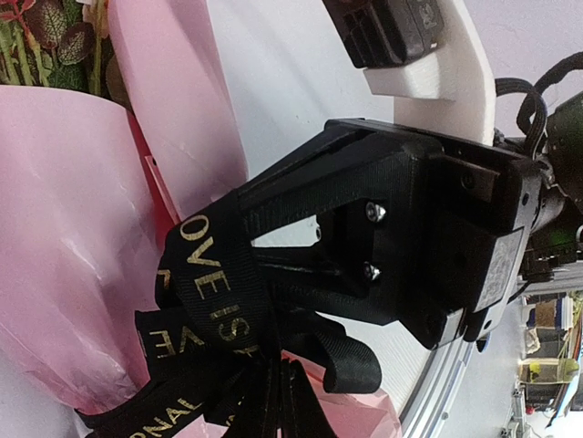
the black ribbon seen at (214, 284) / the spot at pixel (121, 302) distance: 5.0 centimetres
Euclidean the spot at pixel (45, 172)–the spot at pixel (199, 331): 7.8 centimetres
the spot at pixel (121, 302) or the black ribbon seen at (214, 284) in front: The black ribbon seen at (214, 284)
